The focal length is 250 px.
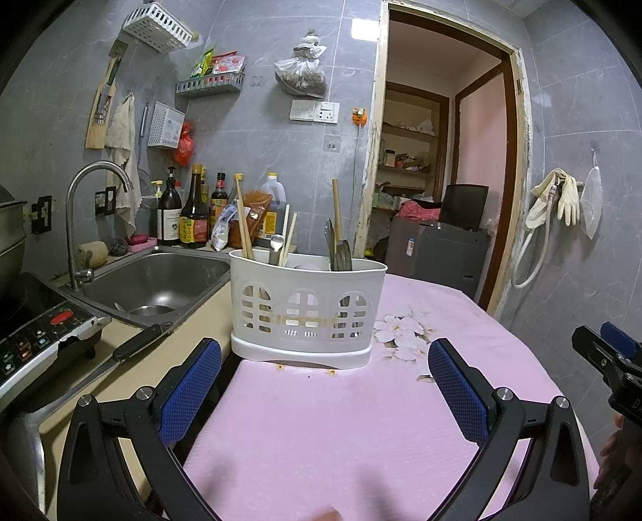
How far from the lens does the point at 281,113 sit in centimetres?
75.8

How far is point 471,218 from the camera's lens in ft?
4.273

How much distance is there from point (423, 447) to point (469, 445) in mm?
54

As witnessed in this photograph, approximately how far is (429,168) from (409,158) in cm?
20.5

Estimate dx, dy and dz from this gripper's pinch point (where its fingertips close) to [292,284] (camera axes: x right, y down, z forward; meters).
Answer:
(-0.031, -0.020, 0.128)

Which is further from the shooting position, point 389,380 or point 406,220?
point 406,220

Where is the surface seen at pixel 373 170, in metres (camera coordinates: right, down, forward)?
(0.185, -0.363, 0.829)

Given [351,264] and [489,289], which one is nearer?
[351,264]

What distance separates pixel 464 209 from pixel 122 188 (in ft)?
5.750

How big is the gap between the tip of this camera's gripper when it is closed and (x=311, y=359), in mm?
170

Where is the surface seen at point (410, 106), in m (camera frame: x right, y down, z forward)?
(0.828, -1.553, 1.836)

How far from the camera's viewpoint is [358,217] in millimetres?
873

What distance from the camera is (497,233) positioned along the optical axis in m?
0.967

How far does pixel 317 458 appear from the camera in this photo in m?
0.165

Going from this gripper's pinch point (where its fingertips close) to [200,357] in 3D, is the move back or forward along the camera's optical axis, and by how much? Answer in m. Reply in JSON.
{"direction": "back", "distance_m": 0.042}

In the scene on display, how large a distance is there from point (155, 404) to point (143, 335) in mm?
253

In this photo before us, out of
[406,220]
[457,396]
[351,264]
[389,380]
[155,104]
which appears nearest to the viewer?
[457,396]

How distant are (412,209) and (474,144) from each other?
755 millimetres

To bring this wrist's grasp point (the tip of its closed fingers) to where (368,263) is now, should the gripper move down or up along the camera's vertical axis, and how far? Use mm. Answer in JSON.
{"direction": "up", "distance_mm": 44}

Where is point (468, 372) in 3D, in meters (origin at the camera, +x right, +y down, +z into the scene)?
(0.055, 0.039, 0.076)

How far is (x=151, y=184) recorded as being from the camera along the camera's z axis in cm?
67.8

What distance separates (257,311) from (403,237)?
1319mm

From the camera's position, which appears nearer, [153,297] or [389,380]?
[389,380]

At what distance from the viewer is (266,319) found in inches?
10.80

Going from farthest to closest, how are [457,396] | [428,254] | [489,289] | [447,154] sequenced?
[447,154] > [428,254] > [489,289] > [457,396]

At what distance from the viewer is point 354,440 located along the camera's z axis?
18.8 cm

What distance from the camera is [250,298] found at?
0.272 metres
